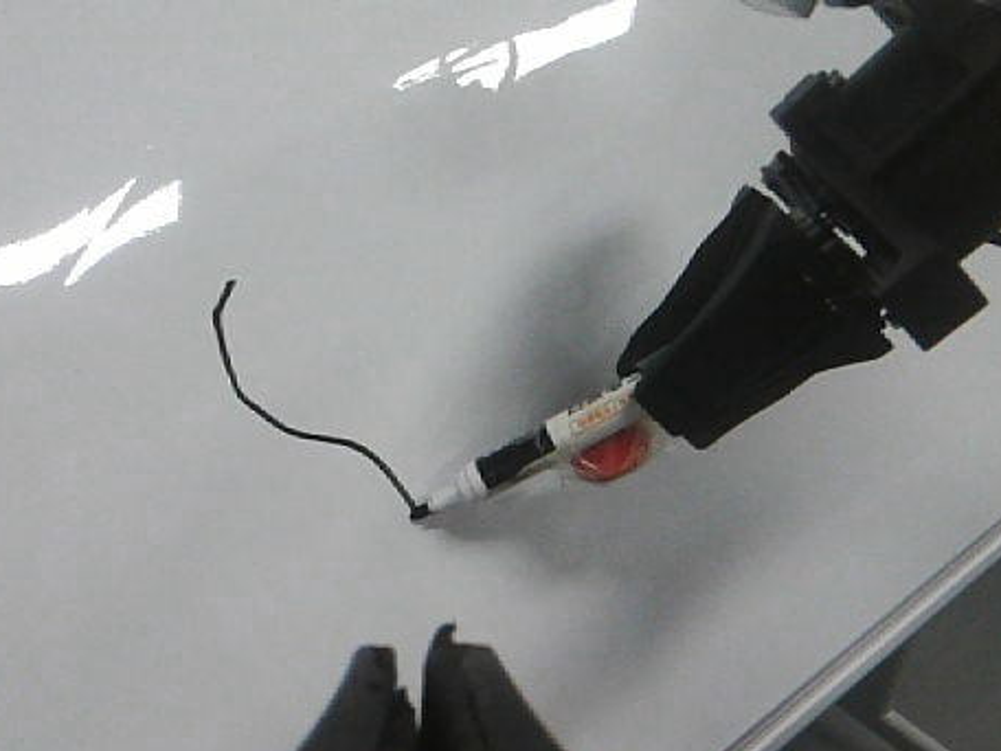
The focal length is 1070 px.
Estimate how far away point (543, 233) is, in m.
0.399
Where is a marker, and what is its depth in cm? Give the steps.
Pixel: (611, 411)
Edge pixels: (412, 515), (633, 398)
Size in pixels = √((633 - 412)² + (515 - 398)²) = 250 px
Real size ≈ 8.7 cm
Depth = focal length × real size / size in pixels = 1070 × 8.7 / 250 = 37.2 cm
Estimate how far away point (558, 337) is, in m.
0.406
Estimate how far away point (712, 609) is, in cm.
45.5
